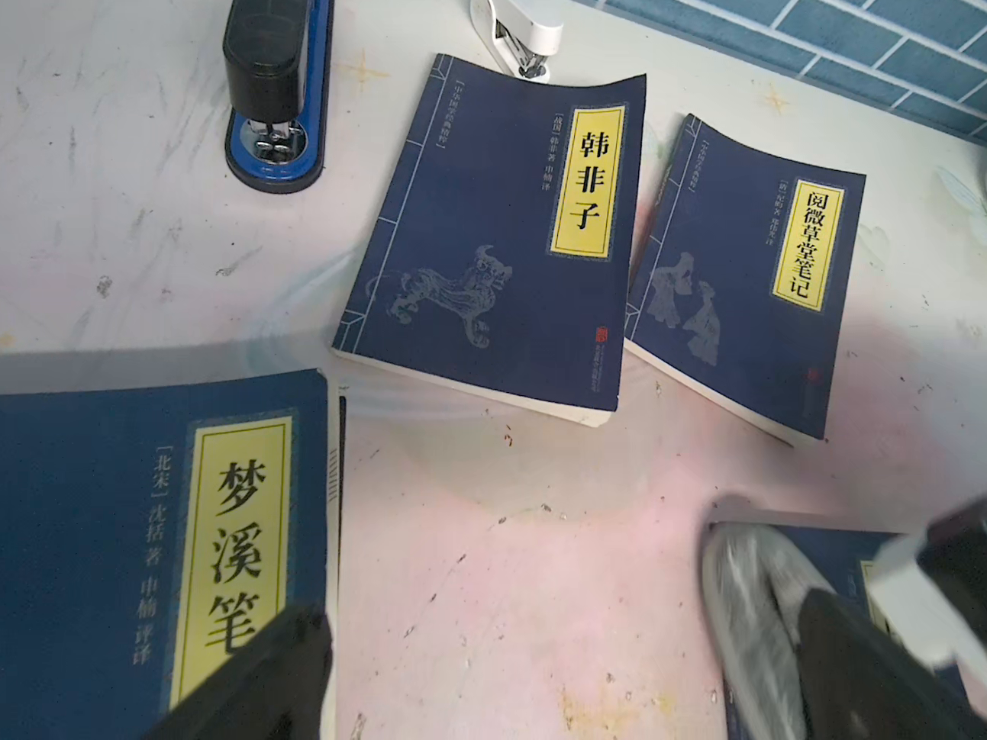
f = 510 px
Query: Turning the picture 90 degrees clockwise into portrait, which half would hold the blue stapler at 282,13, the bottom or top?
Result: top
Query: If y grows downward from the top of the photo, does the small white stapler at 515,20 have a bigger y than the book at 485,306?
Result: no
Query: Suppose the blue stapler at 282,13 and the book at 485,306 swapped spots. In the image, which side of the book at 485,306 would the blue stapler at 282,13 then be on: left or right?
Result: right
